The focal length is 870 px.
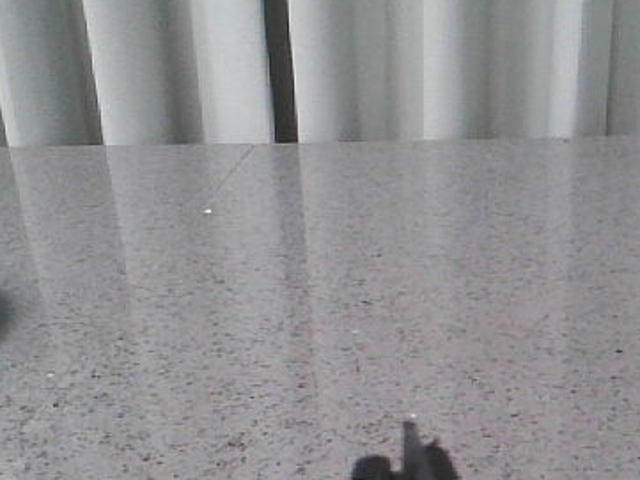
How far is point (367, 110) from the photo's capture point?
2.560ft

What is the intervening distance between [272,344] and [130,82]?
18.39 inches

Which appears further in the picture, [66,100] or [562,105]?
[66,100]

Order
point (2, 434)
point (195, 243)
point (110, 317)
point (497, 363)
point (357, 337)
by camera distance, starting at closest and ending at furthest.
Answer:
point (2, 434) → point (497, 363) → point (357, 337) → point (110, 317) → point (195, 243)

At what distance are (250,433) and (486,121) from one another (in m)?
0.500

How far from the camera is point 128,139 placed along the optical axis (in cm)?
81.1

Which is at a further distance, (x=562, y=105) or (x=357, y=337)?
(x=562, y=105)

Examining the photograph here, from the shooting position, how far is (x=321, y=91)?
2.524 ft

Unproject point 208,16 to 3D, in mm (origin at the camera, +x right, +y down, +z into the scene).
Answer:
(-94, -190, 769)

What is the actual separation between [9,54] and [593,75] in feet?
1.639

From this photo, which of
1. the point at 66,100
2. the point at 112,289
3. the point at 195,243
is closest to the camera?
the point at 112,289

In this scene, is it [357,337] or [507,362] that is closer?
[507,362]

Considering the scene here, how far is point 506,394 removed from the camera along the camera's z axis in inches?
13.34

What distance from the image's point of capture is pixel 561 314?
40.7 cm

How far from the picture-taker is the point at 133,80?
80.0 cm

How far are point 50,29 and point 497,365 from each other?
588 mm

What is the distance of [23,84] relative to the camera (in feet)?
2.631

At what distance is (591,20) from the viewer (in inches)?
28.05

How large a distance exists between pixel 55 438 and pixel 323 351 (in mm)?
115

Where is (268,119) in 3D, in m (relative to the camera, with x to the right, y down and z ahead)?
(-0.046, -0.108, 0.800)

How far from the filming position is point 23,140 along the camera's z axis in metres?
0.813

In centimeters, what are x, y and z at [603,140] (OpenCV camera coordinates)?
(24.2, -8.5, 73.4)
